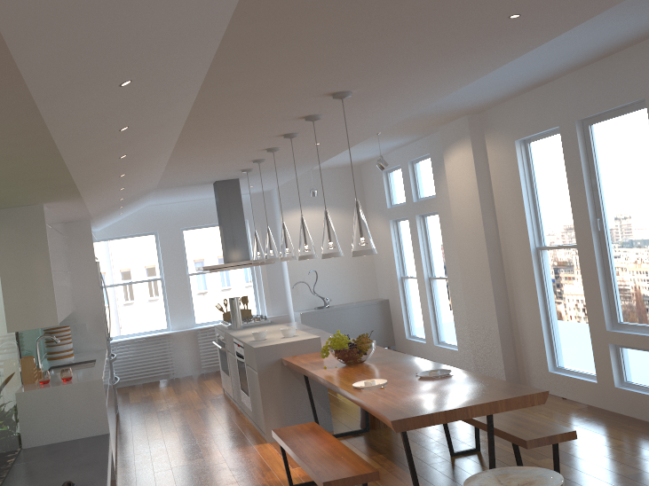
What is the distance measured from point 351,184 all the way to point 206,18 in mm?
8904

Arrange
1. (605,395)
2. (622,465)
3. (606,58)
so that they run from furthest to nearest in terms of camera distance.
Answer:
(605,395) > (606,58) > (622,465)

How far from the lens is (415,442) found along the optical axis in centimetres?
624

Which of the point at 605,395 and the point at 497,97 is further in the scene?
the point at 497,97

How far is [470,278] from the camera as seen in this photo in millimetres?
8308

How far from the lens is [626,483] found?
4.74 m

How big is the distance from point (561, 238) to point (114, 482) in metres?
4.28

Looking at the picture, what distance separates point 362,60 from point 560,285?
3.83m

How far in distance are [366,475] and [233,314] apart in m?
4.57

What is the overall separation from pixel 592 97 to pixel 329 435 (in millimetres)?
3234

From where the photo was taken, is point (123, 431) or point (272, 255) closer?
point (272, 255)

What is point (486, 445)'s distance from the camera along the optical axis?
5897 millimetres

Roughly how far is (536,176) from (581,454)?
8.97 feet

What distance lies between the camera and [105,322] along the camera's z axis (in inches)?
347

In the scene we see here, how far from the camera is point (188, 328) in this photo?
11.5 m

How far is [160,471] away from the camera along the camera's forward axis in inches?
249

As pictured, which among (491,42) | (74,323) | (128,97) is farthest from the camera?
(74,323)

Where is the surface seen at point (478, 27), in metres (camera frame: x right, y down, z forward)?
(0.71, -0.99, 3.65)

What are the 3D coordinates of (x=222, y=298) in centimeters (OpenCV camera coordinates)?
(-153, 83, 1171)

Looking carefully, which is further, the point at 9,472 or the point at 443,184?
the point at 443,184

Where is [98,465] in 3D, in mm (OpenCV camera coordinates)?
(-1525, 1498, 5258)

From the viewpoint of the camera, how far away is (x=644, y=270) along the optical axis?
19.4 ft

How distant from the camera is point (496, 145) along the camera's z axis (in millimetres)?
7624
